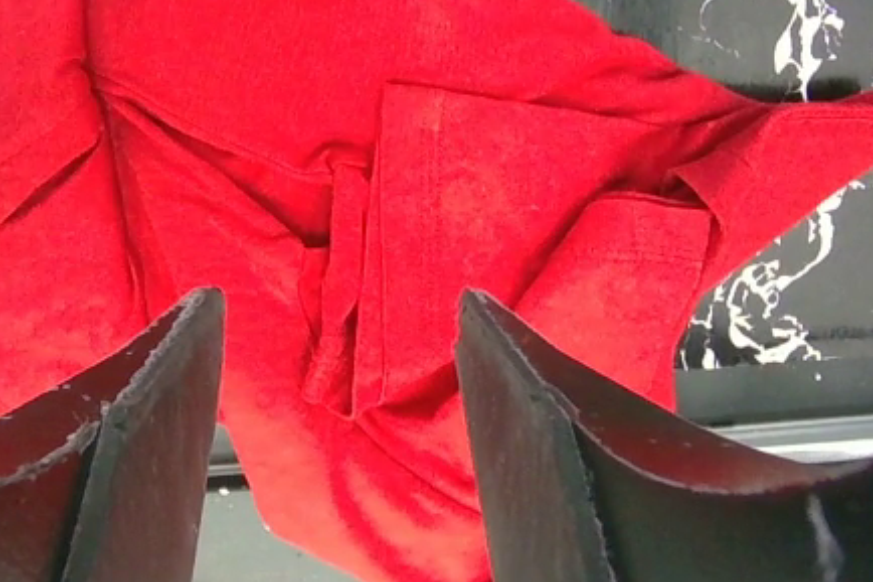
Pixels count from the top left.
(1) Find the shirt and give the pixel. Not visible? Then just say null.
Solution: 238,21
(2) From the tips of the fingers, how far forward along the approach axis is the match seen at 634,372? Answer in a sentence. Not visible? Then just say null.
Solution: null
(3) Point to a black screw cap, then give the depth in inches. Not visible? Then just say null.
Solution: null
